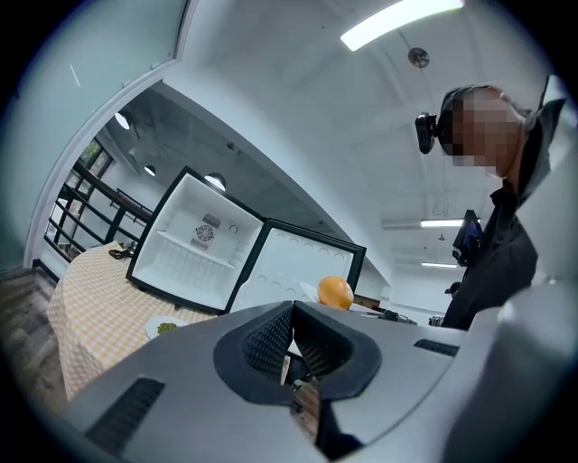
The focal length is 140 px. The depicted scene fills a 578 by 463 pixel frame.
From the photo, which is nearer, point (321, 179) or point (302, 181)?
point (302, 181)

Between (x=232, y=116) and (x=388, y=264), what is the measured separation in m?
5.86

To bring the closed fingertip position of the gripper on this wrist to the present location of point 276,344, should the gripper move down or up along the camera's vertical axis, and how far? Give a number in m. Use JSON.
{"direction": "down", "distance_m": 0.024}

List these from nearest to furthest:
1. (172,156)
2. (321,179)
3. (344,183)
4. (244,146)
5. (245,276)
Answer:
(245,276)
(244,146)
(321,179)
(344,183)
(172,156)

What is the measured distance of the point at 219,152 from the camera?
108.16 inches

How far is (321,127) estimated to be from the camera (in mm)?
2004

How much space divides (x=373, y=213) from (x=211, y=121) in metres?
3.74

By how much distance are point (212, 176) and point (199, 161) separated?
150.6cm

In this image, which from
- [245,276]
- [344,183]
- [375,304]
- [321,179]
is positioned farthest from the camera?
[375,304]

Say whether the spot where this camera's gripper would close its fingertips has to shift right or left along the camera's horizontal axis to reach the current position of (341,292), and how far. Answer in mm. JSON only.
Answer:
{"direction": "right", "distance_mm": 93}

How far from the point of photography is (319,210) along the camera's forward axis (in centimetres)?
208.5

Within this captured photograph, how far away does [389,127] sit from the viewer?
5.266 feet

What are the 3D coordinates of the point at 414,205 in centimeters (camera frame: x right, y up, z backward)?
(299.3, 65.6, -260.5)

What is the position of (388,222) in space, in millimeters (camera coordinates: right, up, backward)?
(2845, 313, -3447)

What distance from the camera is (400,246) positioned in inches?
159.96

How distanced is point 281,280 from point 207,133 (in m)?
3.43

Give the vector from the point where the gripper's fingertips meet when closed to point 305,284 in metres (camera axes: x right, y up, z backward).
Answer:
(0.046, -0.127, -0.348)

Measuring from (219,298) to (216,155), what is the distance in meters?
3.53

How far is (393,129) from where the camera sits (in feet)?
5.29

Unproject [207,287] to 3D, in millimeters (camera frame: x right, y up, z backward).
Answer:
(-423, -277, -607)

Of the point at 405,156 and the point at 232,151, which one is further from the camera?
the point at 232,151

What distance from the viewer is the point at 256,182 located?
3.32 m

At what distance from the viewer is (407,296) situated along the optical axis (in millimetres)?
4062

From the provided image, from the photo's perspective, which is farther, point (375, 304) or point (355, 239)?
point (375, 304)

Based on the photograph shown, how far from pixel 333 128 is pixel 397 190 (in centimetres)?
193.0

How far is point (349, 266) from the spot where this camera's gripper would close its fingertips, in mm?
396

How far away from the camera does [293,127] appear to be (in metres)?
1.70
